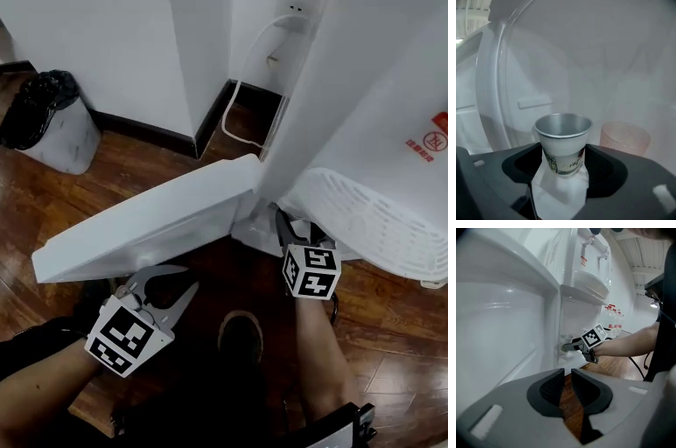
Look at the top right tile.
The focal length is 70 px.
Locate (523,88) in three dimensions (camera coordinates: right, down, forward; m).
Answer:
(-0.076, -0.039, 0.112)

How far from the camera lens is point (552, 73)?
5.99 inches

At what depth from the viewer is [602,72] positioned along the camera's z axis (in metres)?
0.154

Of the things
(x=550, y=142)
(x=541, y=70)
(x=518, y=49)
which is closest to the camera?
(x=550, y=142)

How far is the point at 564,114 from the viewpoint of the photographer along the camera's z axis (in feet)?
0.338

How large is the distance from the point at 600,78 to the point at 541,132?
6.97 inches

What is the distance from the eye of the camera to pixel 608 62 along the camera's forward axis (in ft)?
0.462

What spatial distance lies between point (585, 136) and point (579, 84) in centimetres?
15.1

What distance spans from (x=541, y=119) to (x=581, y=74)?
0.511 feet

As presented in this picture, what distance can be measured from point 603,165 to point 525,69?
175 mm

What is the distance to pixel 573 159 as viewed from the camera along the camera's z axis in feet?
0.233

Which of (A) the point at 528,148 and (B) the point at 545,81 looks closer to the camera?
(A) the point at 528,148

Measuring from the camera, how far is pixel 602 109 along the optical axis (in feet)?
0.563

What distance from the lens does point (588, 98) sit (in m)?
0.183

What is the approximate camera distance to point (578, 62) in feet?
0.564

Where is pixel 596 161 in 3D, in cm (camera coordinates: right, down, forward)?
(3.2, 5.4, 6.2)

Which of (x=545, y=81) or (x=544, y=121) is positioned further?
(x=545, y=81)

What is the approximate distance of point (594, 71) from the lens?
0.162m

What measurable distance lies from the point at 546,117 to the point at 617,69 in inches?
7.46

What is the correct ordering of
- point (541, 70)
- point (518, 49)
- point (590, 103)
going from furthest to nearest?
1. point (590, 103)
2. point (541, 70)
3. point (518, 49)

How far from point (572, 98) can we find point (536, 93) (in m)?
0.103

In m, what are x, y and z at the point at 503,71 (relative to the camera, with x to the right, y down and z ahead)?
(-0.100, -0.063, 0.082)

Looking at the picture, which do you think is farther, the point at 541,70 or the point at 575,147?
the point at 541,70
